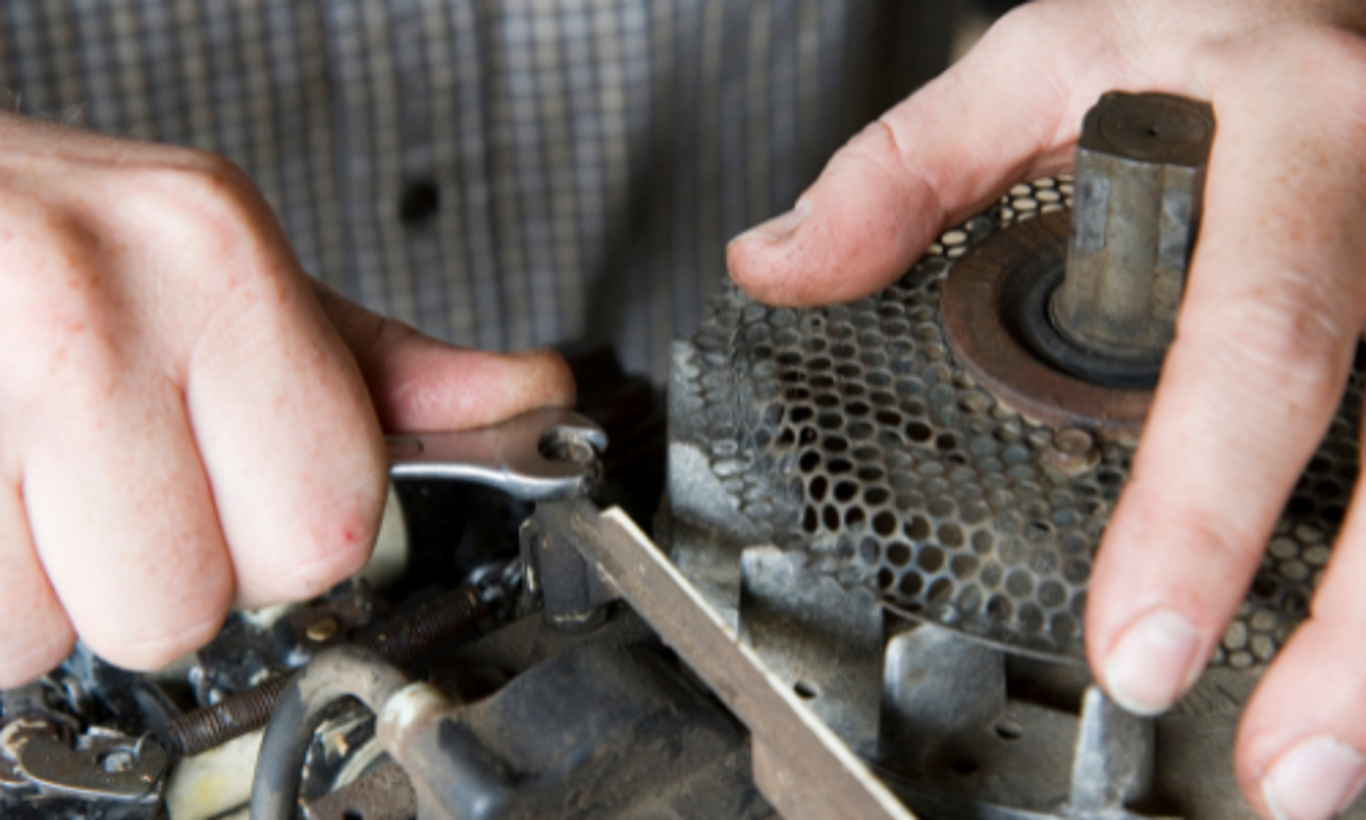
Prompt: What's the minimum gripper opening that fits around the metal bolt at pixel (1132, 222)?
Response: 2.4 cm.

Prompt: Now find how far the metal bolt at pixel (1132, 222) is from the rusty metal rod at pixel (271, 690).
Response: 20.7 cm.

